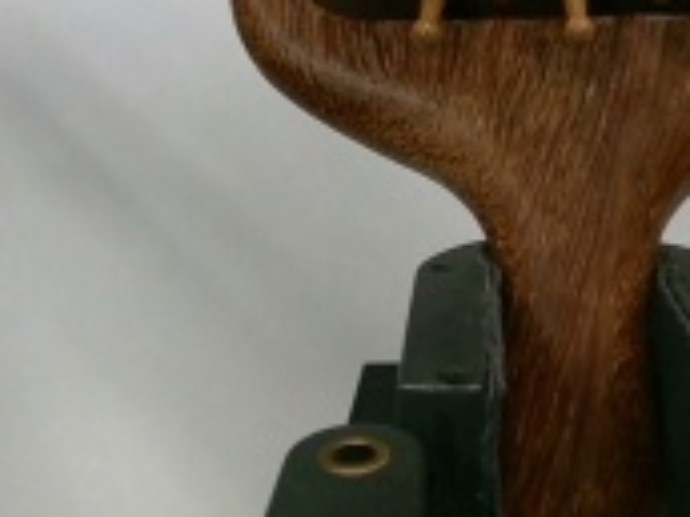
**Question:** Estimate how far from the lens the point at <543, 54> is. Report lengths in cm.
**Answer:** Looks like 8.6 cm.

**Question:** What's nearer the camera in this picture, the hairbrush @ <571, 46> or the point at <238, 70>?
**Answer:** Should be the hairbrush @ <571, 46>.

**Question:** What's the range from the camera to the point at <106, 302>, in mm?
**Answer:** Around 232 mm.

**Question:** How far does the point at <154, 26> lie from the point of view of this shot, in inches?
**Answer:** About 12.3 in from the camera.

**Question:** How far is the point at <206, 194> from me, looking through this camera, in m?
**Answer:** Roughly 0.255 m.

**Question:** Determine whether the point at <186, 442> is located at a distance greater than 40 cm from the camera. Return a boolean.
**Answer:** false

